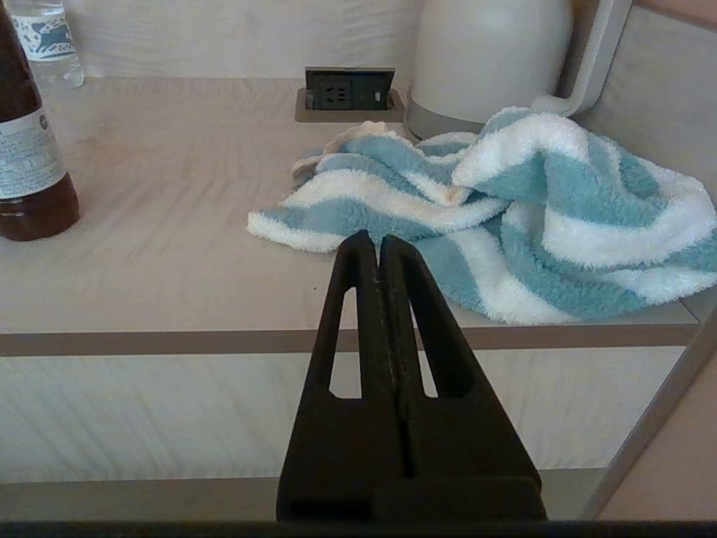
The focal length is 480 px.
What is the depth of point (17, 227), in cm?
34.5
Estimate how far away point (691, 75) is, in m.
0.31
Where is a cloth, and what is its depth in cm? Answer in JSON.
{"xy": [565, 234], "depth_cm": 22.5}
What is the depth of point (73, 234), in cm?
36.0
